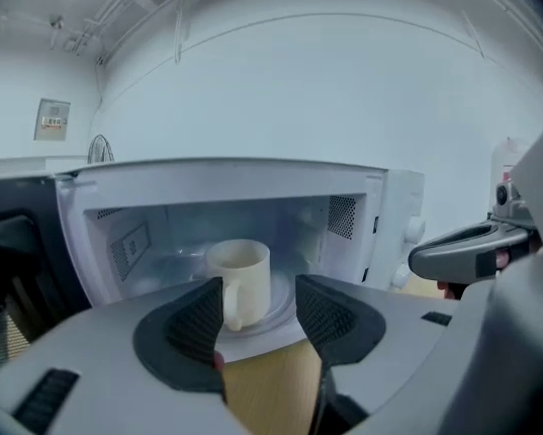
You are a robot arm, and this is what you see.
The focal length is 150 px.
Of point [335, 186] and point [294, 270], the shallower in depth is point [335, 186].
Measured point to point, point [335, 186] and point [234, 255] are fifteen centimetres apart.
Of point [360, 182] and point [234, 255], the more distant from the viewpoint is point [234, 255].
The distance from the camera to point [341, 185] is fifteen centimetres.
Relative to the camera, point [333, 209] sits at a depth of twenty-two centimetres.
